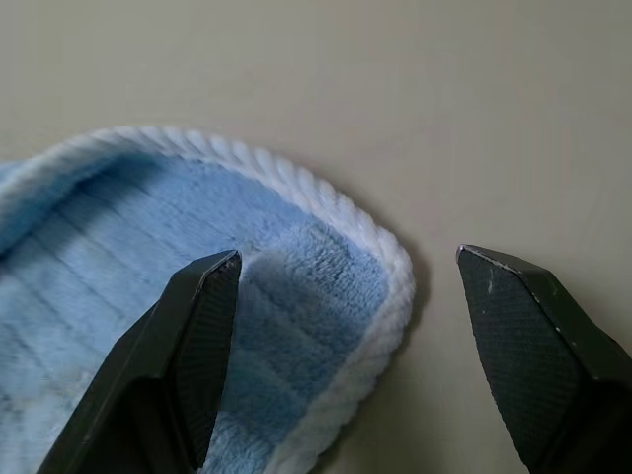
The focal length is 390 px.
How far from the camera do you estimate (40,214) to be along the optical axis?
0.119m

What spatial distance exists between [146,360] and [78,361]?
5.3cm

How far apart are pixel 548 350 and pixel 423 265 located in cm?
4.5

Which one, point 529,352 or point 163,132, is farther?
point 163,132

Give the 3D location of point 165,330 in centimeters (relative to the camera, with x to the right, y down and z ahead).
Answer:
(-2.4, 1.6, 6.4)

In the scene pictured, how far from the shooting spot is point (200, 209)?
0.115 meters

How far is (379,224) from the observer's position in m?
0.113

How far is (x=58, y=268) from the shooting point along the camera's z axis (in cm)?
11.3

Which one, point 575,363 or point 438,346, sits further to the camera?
point 438,346

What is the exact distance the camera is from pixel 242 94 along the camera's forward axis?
15.4 cm

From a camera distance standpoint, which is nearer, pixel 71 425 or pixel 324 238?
pixel 71 425

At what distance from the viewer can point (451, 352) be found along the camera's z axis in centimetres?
9.7

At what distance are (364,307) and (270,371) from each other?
0.091 feet

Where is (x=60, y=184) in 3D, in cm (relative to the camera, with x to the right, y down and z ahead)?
(-7.6, -1.5, 11.7)

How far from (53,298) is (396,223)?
0.100m

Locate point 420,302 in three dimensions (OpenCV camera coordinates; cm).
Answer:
(2.9, 1.8, 10.4)

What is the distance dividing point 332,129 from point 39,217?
98mm

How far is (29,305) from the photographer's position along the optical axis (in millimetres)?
109

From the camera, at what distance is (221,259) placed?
0.089m

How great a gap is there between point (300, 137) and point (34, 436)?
0.112m

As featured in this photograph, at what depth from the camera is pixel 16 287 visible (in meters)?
0.112
